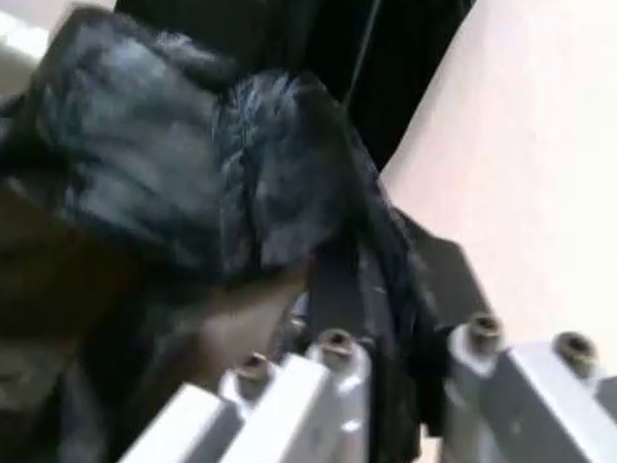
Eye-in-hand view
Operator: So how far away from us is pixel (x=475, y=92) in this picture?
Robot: 36 cm
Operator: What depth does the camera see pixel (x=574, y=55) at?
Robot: 33 cm
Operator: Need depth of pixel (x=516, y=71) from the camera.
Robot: 35 cm
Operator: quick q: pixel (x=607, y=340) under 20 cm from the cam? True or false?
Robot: false
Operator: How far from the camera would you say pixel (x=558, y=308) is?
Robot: 36 cm
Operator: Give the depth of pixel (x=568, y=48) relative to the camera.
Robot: 33 cm
